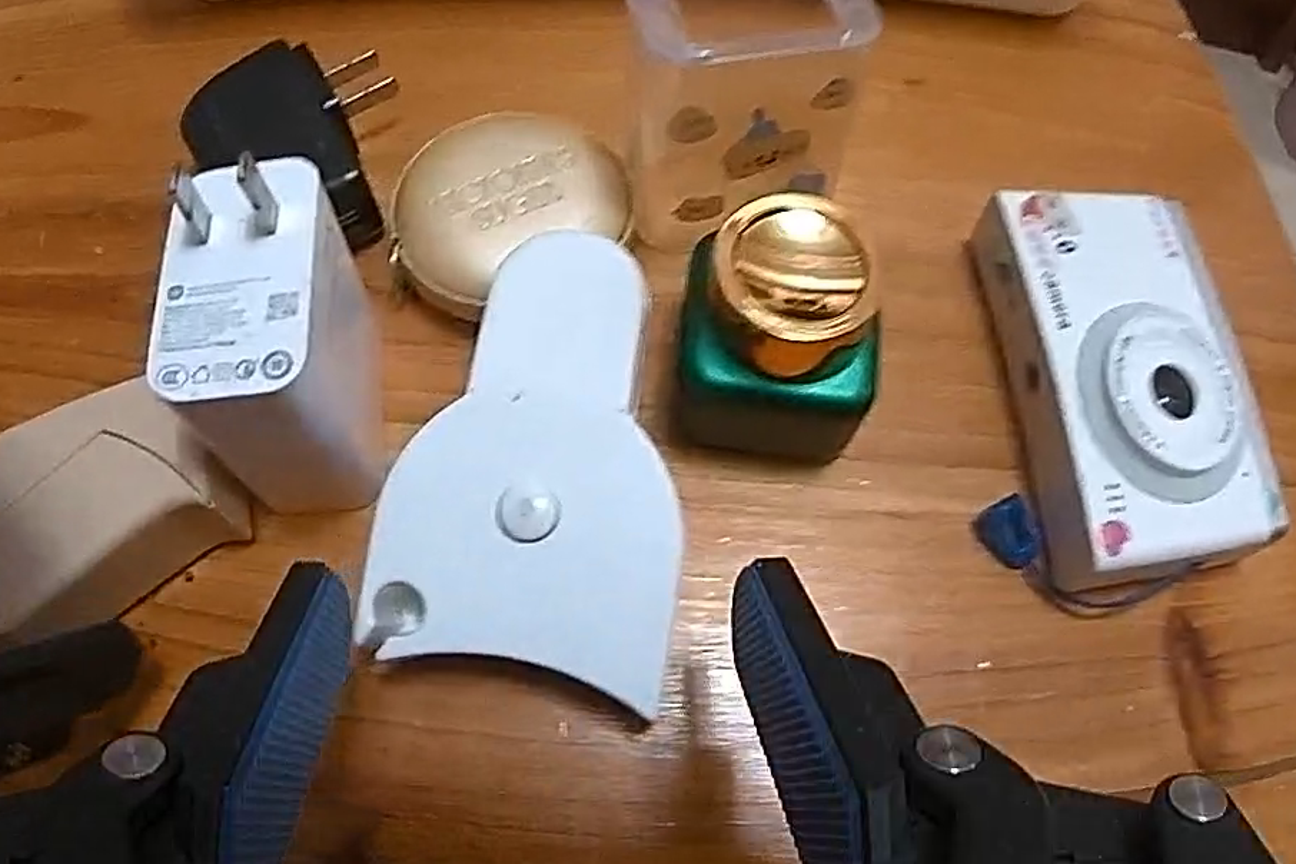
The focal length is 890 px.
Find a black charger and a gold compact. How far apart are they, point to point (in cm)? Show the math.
Black charger: pixel (263, 106), depth ≈ 19.3 cm
Gold compact: pixel (502, 178), depth ≈ 18.6 cm
Gap in the image plane ≈ 6.0 cm
Depth gap = 19.3 - 18.6 = 0.7 cm
Straight-line distance = √(gap in the image plane² + depth gap²) = √(6.0² + 0.7²) = 6.0 cm
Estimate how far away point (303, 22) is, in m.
0.24
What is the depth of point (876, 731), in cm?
8.1
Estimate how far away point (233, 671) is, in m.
0.09
